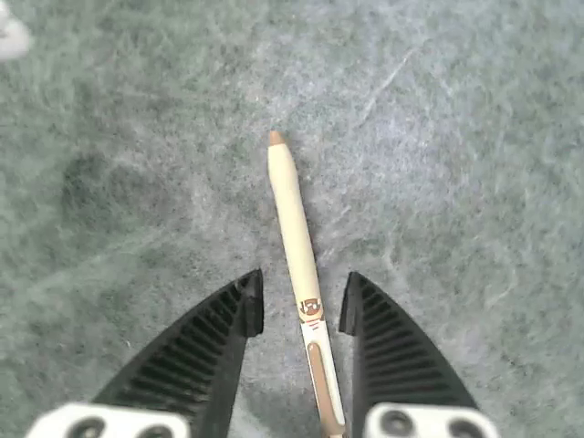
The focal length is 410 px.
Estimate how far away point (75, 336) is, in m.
0.178
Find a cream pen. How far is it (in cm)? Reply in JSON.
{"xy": [287, 202], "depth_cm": 16.3}
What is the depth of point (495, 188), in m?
0.172
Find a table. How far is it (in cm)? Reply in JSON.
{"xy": [456, 137], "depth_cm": 16.8}
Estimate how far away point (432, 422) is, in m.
0.074
